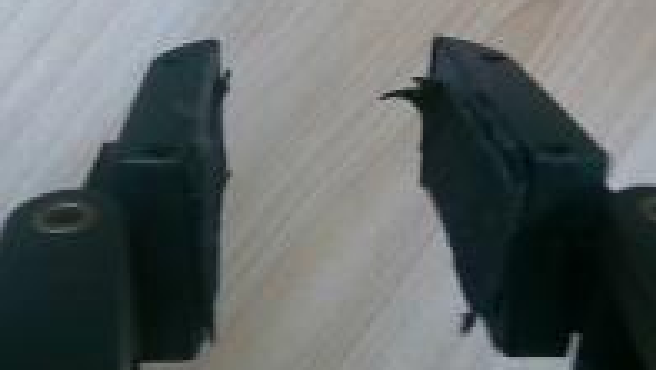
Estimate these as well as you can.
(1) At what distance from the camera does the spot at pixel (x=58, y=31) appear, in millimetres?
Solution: 178 millimetres
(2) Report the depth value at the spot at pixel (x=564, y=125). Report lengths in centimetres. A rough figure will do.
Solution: 9 centimetres
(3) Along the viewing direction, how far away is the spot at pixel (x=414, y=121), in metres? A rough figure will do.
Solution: 0.18 metres
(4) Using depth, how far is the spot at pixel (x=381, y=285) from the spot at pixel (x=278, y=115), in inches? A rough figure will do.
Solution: 2 inches
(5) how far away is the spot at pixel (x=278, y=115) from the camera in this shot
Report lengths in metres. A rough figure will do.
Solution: 0.18 metres
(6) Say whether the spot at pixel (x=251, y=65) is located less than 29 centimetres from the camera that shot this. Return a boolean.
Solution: True
